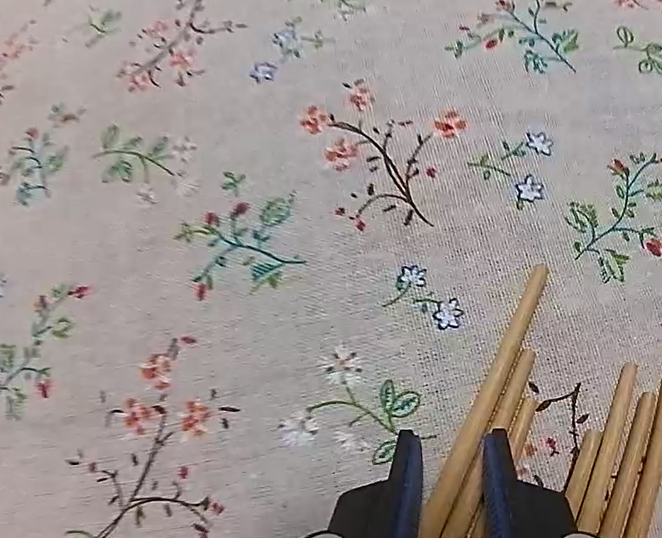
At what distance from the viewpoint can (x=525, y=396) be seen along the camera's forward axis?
12.7 cm

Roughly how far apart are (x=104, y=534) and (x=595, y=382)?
15.1 cm

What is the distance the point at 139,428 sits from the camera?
14.4 centimetres

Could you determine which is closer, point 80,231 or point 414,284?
point 414,284

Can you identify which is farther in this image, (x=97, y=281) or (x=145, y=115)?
(x=145, y=115)

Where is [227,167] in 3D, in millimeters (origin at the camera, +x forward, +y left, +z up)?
(169, 35, 33)

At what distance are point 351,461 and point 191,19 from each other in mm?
185

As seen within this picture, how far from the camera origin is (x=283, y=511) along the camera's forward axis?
0.420 ft

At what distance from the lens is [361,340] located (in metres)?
0.141

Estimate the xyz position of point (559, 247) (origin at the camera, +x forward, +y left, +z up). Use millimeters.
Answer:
(140, -65, 7)

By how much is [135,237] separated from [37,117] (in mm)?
93

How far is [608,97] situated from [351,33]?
96mm

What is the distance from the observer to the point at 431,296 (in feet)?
0.465

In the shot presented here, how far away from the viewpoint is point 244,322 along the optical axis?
149mm

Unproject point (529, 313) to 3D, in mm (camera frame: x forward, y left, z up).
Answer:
(135, -54, -12)

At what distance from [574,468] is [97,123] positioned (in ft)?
0.671

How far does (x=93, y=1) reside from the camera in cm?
22.3

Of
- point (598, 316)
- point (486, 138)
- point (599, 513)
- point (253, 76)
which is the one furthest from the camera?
point (253, 76)

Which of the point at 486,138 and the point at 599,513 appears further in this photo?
the point at 486,138

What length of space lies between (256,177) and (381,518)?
0.374 ft

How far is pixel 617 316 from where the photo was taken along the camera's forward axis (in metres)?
0.130

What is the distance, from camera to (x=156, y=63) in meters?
0.195

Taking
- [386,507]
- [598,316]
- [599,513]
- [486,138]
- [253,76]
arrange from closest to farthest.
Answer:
[386,507], [599,513], [598,316], [486,138], [253,76]
